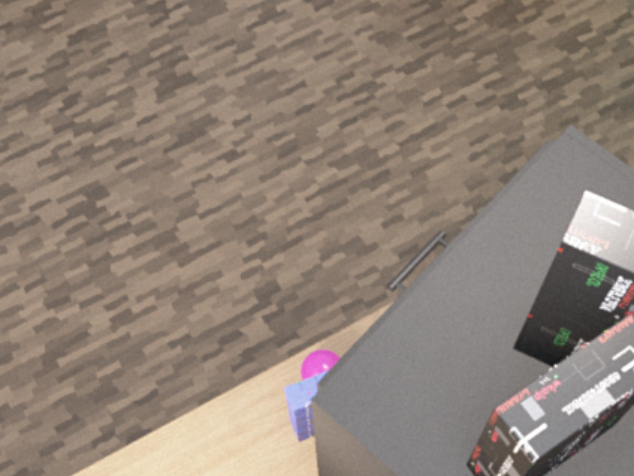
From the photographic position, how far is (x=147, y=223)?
2.71m

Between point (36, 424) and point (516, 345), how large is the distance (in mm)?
1665

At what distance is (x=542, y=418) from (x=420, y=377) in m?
0.26

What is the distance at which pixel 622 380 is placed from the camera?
35.01 inches

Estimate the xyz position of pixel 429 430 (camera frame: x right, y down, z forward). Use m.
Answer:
(0.124, 0.210, 1.094)

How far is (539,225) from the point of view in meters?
1.20

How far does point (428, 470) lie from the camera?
107.4cm

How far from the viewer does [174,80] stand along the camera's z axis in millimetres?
2904

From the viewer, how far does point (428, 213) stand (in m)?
2.70

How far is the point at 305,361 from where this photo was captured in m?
1.54

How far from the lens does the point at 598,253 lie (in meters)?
0.88

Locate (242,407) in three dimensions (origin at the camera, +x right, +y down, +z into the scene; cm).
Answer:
(-11.6, 26.5, 157.0)

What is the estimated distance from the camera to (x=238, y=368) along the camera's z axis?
2.52m

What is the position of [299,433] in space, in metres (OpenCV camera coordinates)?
(-0.026, 0.292, 1.500)
